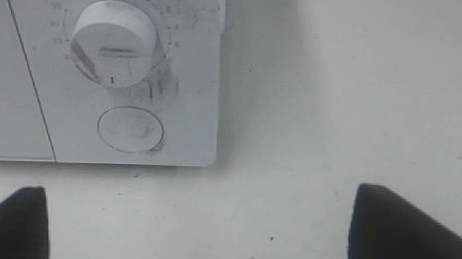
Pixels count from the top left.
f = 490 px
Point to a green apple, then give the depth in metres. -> green apple not found
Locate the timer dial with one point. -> (115, 43)
